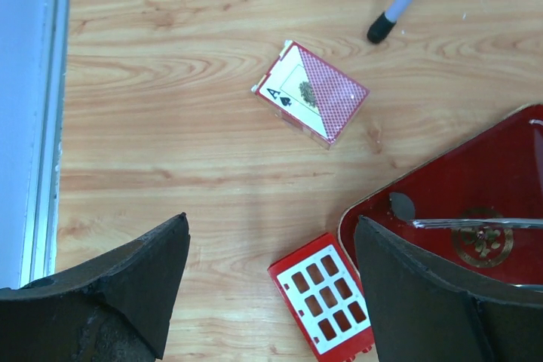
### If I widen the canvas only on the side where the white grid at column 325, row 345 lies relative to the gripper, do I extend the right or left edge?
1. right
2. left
1

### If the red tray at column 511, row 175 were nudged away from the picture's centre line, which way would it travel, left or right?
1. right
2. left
1

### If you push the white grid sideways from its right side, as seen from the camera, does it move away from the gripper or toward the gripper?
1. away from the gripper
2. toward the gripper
2

